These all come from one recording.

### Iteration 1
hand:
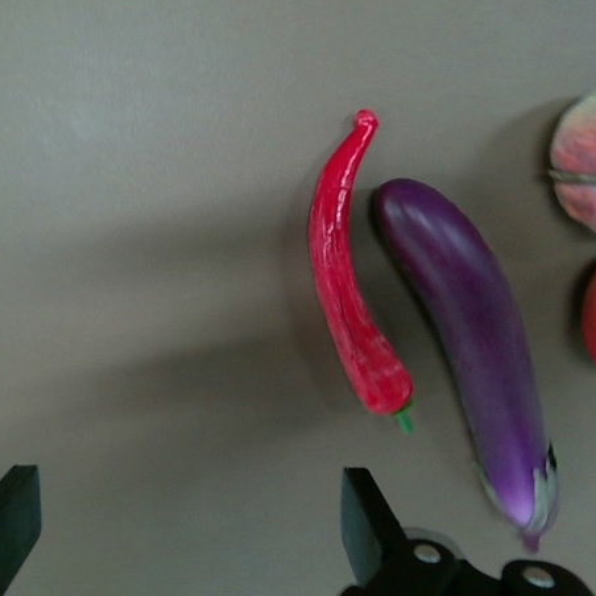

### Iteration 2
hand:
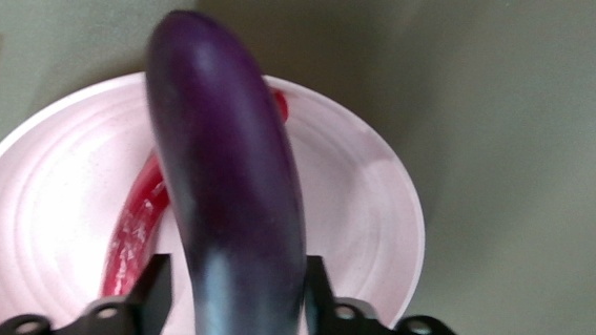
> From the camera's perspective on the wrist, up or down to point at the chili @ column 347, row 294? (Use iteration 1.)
up
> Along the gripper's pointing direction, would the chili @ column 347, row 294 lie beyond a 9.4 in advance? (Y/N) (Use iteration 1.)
N
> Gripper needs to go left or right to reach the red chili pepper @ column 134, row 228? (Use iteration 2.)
left
